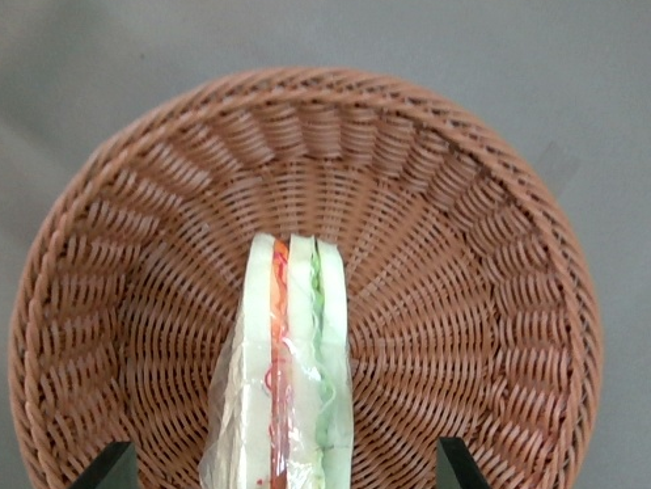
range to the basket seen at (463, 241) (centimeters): 29.7
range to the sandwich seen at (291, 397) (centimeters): 21.1
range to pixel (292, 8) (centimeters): 29.9
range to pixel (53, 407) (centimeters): 24.7
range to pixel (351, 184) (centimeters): 28.9
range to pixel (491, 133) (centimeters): 24.9
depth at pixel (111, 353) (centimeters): 28.2
